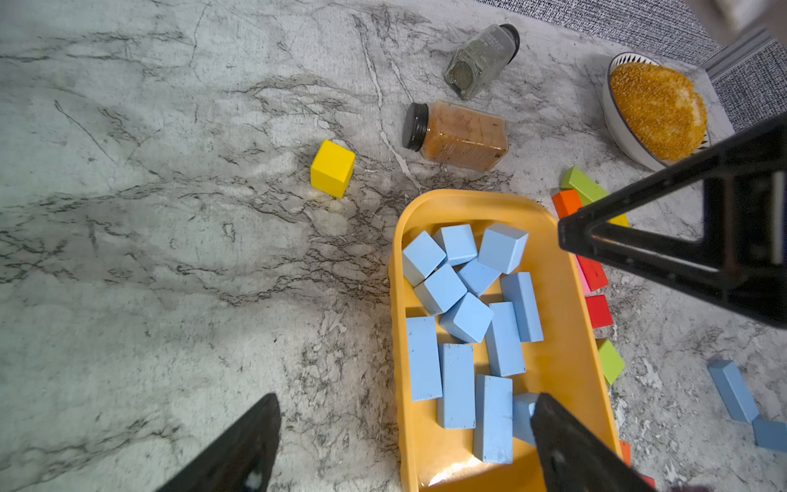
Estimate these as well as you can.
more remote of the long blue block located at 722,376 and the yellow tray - The long blue block.
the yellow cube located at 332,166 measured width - 0.032 meters.
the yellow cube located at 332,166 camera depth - 0.231 meters.
